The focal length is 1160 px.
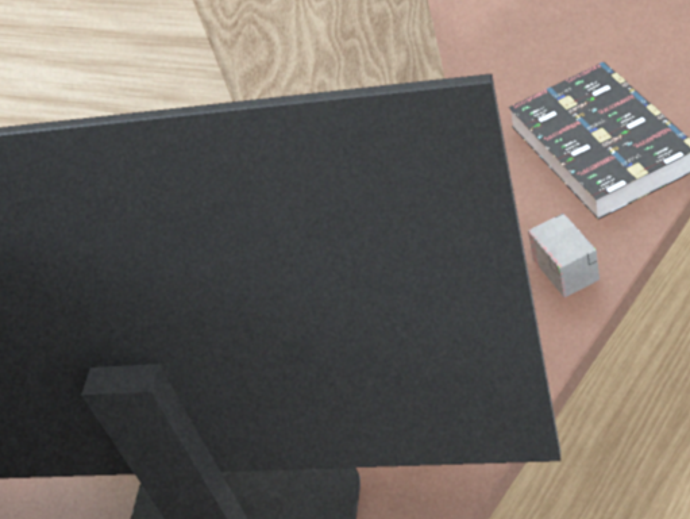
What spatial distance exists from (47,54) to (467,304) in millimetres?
356

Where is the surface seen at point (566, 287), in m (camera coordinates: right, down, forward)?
(0.222, 0.028, 1.162)

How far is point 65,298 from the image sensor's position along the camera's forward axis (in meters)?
0.81

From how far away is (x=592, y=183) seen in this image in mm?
1229

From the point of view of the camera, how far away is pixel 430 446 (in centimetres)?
90.2

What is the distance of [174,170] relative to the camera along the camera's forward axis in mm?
709

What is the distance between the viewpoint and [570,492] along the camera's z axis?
2.06 meters

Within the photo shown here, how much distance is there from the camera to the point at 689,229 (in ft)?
7.89

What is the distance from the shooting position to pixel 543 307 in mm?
1170

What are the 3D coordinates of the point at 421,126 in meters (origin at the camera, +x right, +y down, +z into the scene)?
(0.044, -0.075, 0.659)

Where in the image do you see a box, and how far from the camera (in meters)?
[563,254], 1.149 meters

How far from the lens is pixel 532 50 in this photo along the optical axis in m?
1.45

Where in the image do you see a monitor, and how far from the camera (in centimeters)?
(195, 325), 82.1 centimeters

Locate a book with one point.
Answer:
(604, 139)
